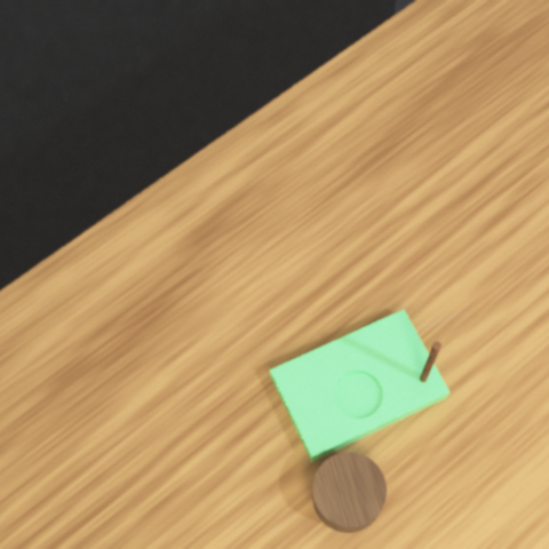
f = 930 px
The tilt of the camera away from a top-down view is 23 deg.
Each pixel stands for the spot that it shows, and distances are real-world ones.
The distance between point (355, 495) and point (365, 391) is 6.6 cm.
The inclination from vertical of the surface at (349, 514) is 90 deg.
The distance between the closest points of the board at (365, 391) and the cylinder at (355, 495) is 0.6 cm.
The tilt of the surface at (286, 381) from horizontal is 0 deg.
